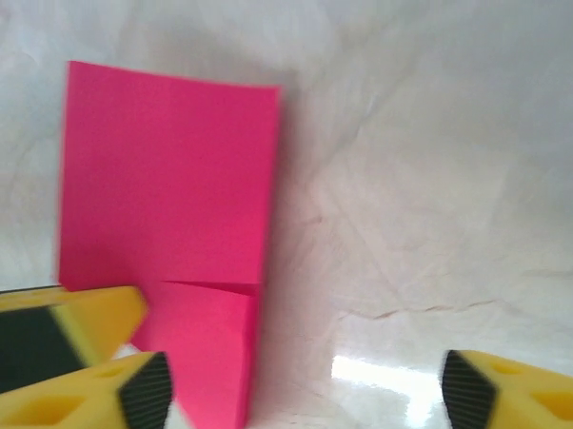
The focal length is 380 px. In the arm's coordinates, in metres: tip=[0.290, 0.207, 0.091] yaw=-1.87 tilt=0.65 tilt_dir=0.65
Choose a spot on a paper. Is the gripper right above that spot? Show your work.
Paper: at (169, 156)
Where the gripper would land: (407, 292)
Offset right in the image ≈ -0.102 m
Offset up in the image ≈ 0.062 m
Image right, in the arm's axes = (cos(yaw), sin(yaw)) = (cos(-1.87), sin(-1.87)) = (-0.295, -0.956)
Image up, in the arm's axes = (-sin(yaw), cos(yaw)) = (0.956, -0.295)
Move = offset right × image right + offset up × image up = -0.102 × (-0.295, -0.956) + 0.062 × (0.956, -0.295) = (0.089, 0.079) m
New position = tip + move = (0.290, 0.207) + (0.089, 0.079) = (0.379, 0.286) m
Length of the move = √(0.089² + 0.079²) = 0.119 m
Lined up (within 0.02 m)? 0.119 ≥ 0.02, so no
